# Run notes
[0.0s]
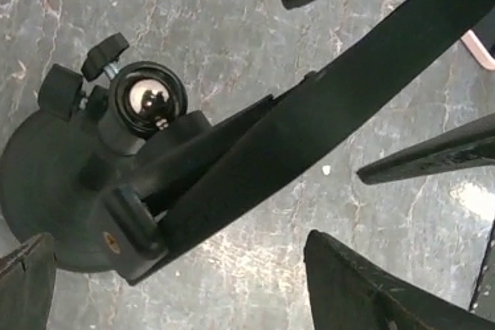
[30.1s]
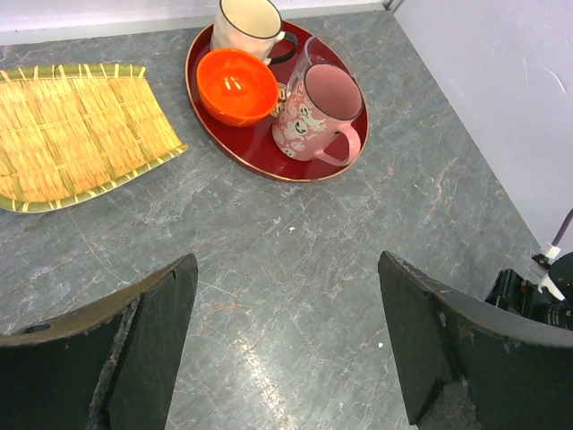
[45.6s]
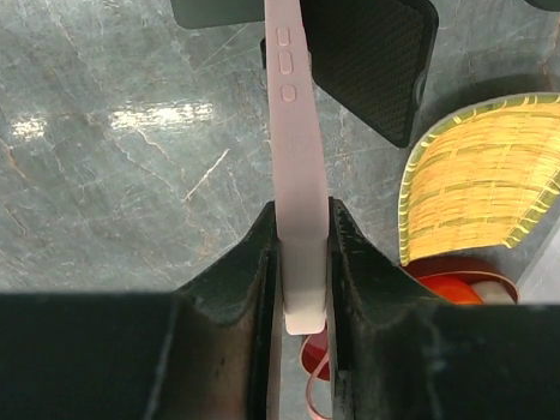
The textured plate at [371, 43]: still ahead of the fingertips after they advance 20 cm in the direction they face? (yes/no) No.
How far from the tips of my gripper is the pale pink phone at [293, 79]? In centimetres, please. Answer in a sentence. The pale pink phone at [293, 79] is 4.2 cm away.
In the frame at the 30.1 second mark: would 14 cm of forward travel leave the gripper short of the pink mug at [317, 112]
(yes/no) Yes.
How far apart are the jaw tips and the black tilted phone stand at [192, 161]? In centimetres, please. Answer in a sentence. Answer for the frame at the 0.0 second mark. It measures 2.5 cm.
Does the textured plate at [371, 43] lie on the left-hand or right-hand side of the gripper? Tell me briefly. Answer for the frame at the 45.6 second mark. Should be right.
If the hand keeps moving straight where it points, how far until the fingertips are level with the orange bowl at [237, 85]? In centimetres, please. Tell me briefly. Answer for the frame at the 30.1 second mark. Around 37.4 cm to go.
